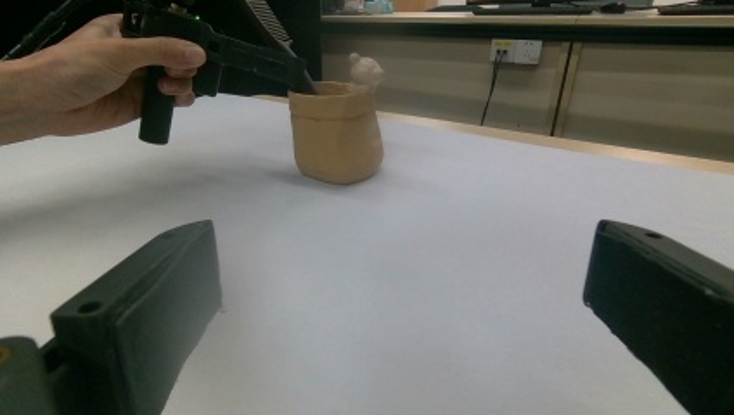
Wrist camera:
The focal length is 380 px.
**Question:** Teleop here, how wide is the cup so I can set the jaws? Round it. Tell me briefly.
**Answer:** Something like 3 inches.

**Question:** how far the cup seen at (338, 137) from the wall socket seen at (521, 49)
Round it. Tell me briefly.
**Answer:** Around 49 inches.

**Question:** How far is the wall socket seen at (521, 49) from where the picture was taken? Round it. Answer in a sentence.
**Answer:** That's 51 inches.

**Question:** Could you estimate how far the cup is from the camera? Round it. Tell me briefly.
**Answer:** 12 inches.

